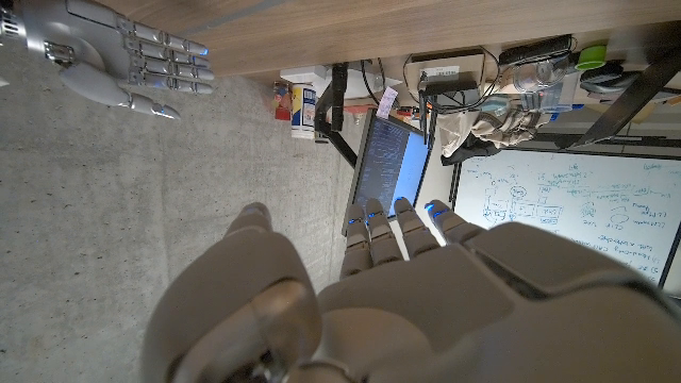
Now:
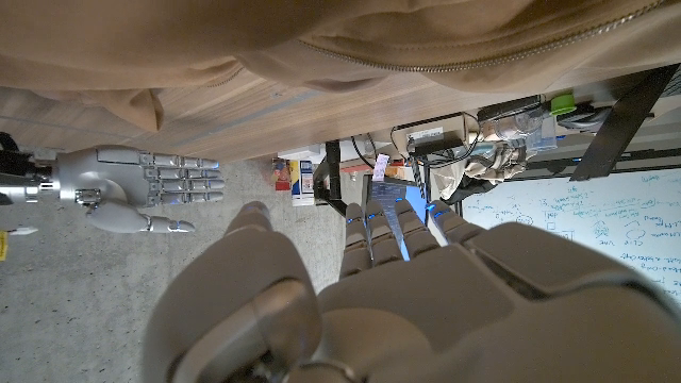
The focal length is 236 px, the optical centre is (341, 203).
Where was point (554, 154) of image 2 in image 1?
[565, 129]
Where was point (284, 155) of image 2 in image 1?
[287, 75]
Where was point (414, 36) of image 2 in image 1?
out of view
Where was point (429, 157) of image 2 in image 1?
[439, 100]
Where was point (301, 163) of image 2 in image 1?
[304, 91]
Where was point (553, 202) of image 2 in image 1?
[551, 177]
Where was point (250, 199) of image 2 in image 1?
[248, 123]
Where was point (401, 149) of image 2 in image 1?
[412, 86]
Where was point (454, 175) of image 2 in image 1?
[460, 131]
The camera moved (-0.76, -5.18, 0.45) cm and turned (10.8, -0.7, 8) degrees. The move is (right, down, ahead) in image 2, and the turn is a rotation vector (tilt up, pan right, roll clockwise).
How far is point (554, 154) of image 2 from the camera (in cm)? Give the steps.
Same point in image 1: (565, 129)
Lens distortion: small
Corrected for the turn = (565, 129) rotated by (-10.8, 0.7, -8) degrees = (550, 146)
Parallax in y = 146 - 154 = -8 px, too small to triangulate
Estimated depth ≈ 153.8 cm
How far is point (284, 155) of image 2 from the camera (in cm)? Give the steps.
Same point in image 1: (287, 75)
Lens distortion: small, but non-square pixels can throw off triangulation
Estimated depth ≈ 81.9 cm
